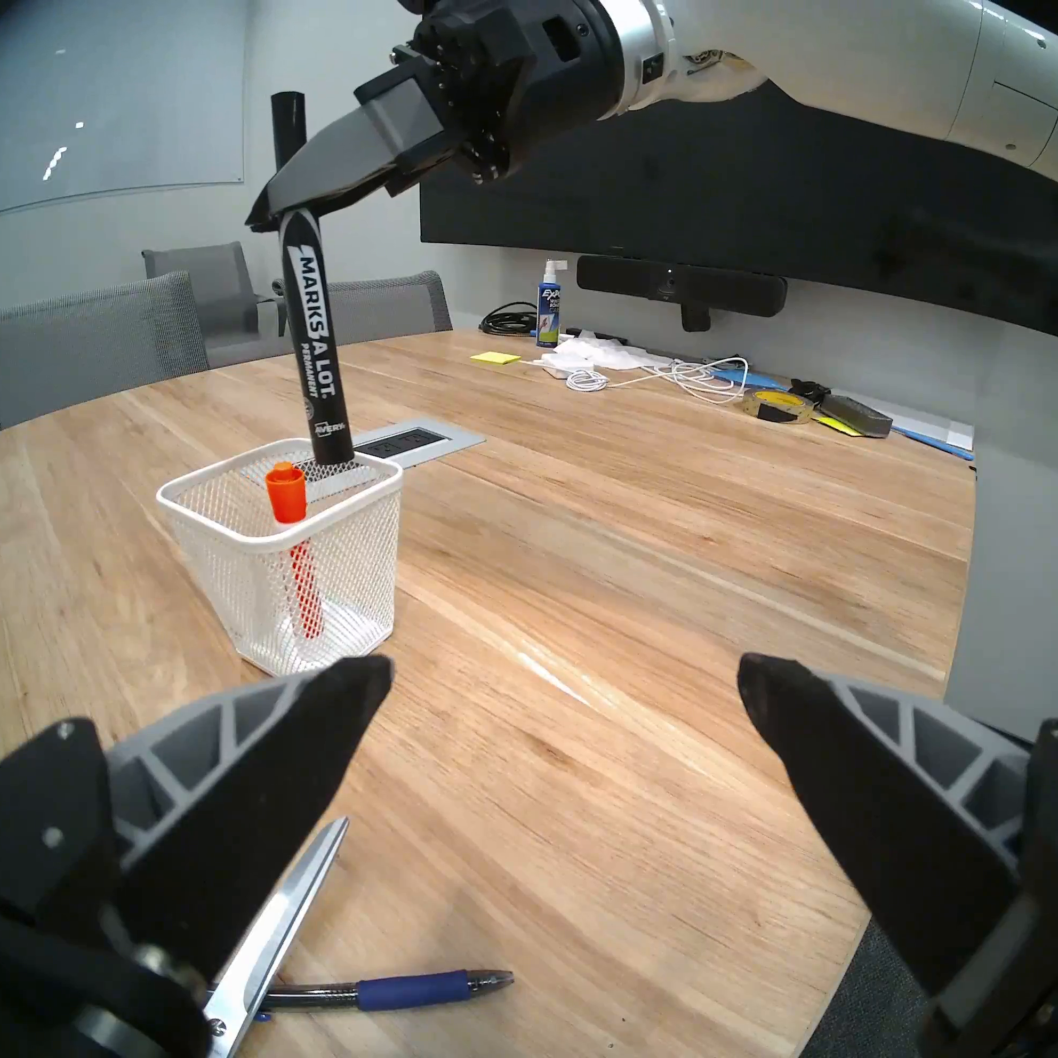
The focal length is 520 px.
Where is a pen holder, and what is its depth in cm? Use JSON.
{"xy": [364, 562], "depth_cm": 26.6}
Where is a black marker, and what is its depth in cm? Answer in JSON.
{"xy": [316, 334], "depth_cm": 21.9}
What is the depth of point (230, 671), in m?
0.279
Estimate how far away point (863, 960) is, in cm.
76.8
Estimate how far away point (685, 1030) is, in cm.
15.1
